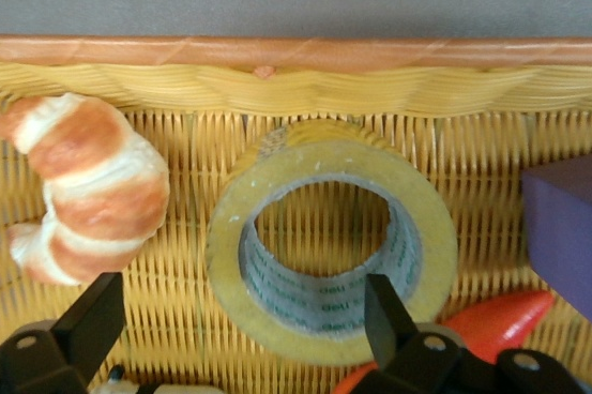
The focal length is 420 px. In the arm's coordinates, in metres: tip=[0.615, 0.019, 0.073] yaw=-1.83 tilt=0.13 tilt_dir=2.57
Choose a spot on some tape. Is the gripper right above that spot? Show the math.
Tape: at (234, 276)
Going straight down, the gripper lands at: (252, 249)
Gap right in the image ~ -0.007 m
Gap up in the image ~ -0.006 m
Image right, in the arm's axes = (cos(yaw), sin(yaw)) = (cos(-1.83), sin(-1.83)) = (-0.256, -0.967)
Image up, in the arm's axes = (-sin(yaw), cos(yaw)) = (0.967, -0.256)
Move = gap right * image right + gap up * image up = -0.007 * (-0.256, -0.967) + (-0.006) * (0.967, -0.256) = (-0.004, 0.008) m
Goal = tip + move = (0.615, 0.019) + (-0.004, 0.008) = (0.611, 0.027) m
Length of the move = sqrt((-0.004)**2 + 0.008**2) = 0.009 m
Lined up (within 0.02 m)? 0.009 < 0.02, so yes
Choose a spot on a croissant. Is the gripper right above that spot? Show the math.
Croissant: at (86, 184)
Going straight down, the gripper lands at: (252, 249)
Gap right in the image ~ -0.071 m
Gap up in the image ~ 0.040 m
Image right, in the arm's axes = (cos(yaw), sin(yaw)) = (cos(-1.83), sin(-1.83)) = (-0.256, -0.967)
Image up, in the arm's axes = (-sin(yaw), cos(yaw)) = (0.967, -0.256)
Move = gap right * image right + gap up * image up = -0.071 * (-0.256, -0.967) + 0.040 * (0.967, -0.256) = (0.057, 0.058) m
Goal = tip + move = (0.615, 0.019) + (0.057, 0.058) = (0.672, 0.077) m
Length of the move = sqrt(0.057**2 + 0.058**2) = 0.081 m
Lined up (within 0.02 m)? 0.081 >= 0.02, so no
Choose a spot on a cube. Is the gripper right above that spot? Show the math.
Cube: at (572, 233)
Going straight down, the gripper lands at: (252, 249)
Gap right in the image ~ 0.146 m
Gap up in the image ~ 0.013 m
Image right, in the arm's axes = (cos(yaw), sin(yaw)) = (cos(-1.83), sin(-1.83)) = (-0.256, -0.967)
Image up, in the arm's axes = (-sin(yaw), cos(yaw)) = (0.967, -0.256)
Move = gap right * image right + gap up * image up = 0.146 * (-0.256, -0.967) + 0.013 * (0.967, -0.256) = (-0.025, -0.145) m
Goal = tip + move = (0.615, 0.019) + (-0.025, -0.145) = (0.590, -0.126) m
Length of the move = sqrt((-0.025)**2 + (-0.145)**2) = 0.147 m
Lined up (within 0.02 m)? 0.147 >= 0.02, so no
